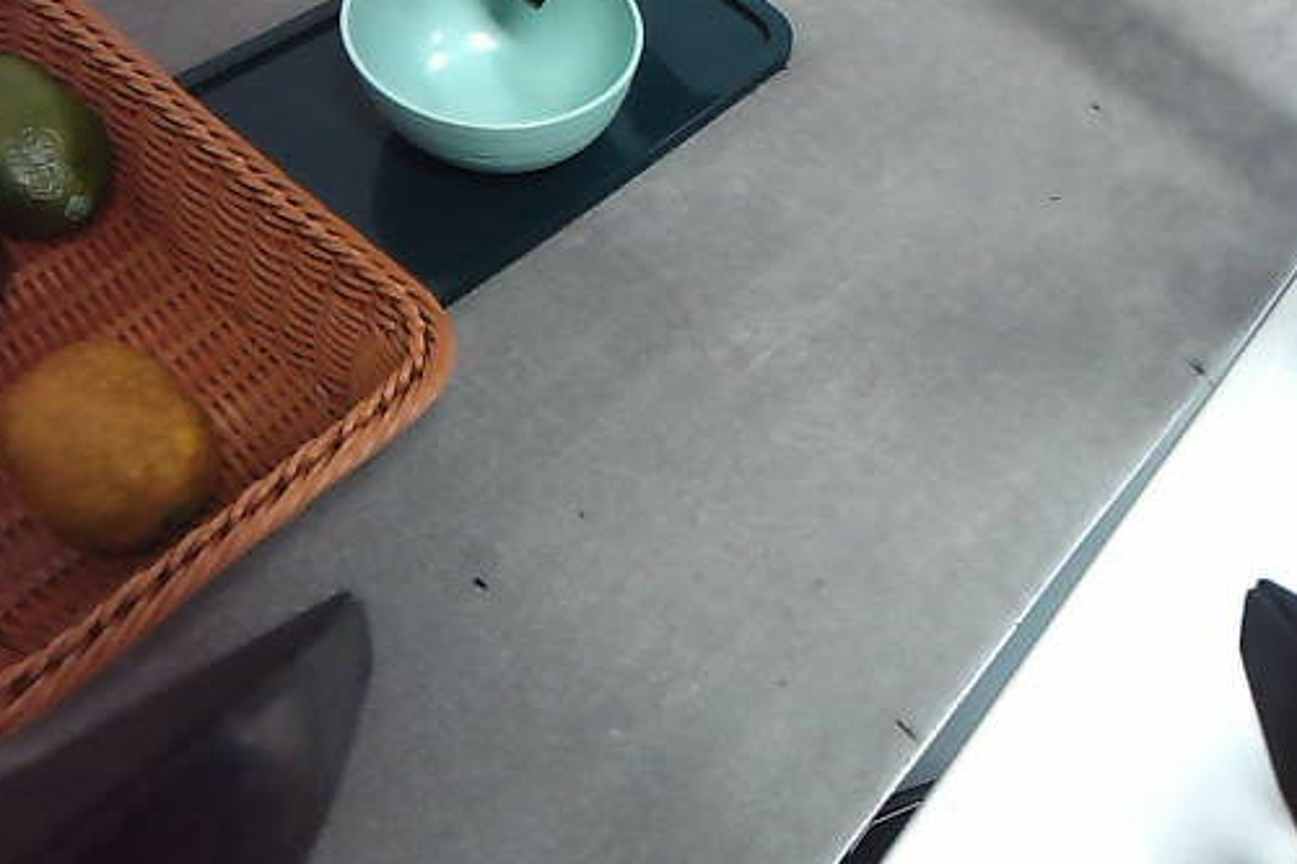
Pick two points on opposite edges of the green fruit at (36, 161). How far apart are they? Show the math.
Real size ≈ 6.1 cm
Endpoints: (36, 66), (36, 234)
Size in the image = 234 - 66 = 168 px
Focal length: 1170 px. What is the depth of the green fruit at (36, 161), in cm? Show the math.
Depth = focal length × real size / size in the image = 1170 × 6.1 / 168 = 42.5 cm
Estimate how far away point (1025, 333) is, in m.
0.522
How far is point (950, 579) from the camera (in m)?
0.448
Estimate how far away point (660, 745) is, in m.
0.395
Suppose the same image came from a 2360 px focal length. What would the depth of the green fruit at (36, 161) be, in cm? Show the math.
Depth = focal length × real size / size in the image = 2360 × 6.1 / 168 = 85.7 cm
